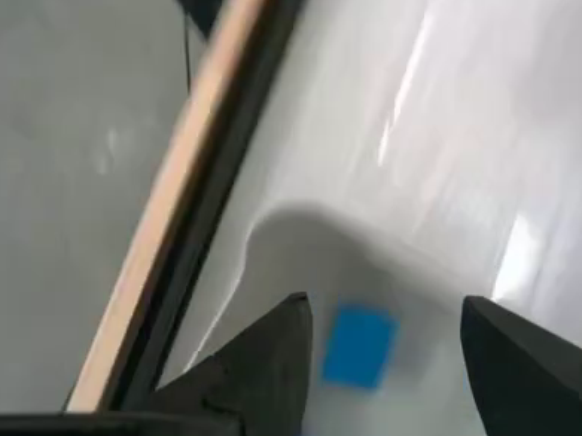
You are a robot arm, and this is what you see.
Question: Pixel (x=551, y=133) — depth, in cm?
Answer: Maybe 24.6 cm.

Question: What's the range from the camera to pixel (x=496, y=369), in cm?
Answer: 8.2 cm or so.

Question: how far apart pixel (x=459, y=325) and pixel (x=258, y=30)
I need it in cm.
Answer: Looks like 19.1 cm.

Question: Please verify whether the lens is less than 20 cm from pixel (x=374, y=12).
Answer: No

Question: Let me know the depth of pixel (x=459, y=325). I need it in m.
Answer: 0.245 m from the camera.

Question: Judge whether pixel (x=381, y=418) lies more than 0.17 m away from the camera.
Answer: Yes

